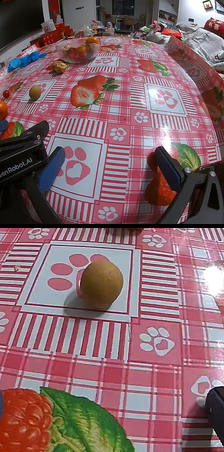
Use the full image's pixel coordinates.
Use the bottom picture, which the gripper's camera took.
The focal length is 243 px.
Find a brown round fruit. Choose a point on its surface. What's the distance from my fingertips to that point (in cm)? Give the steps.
Where the fingertips would meet: at (102, 381), depth ≈ 13.1 cm
Brown round fruit: at (101, 284), depth ≈ 13.2 cm
Forward = object depth - fingertip depth = 13.2 - 13.1 = 0.1 cm
Right of the fingertips ≈ -0.1 cm
Down from the fingertips ≈ -5.3 cm
Straight-line distance = √(forward² + right² + down²) = √(0.1² + (-0.1)² + (-5.3)²) = 5.3 cm
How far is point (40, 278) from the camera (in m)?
0.162
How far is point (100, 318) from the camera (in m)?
0.142
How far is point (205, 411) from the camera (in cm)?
10.8
